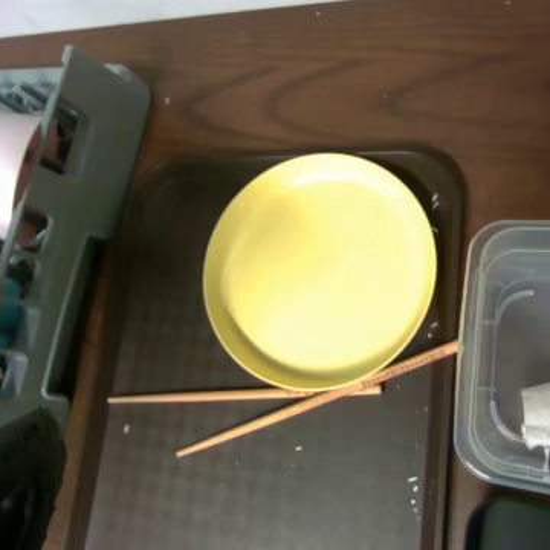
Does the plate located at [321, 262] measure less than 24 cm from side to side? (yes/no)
Yes.
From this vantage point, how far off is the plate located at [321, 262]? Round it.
40 cm.
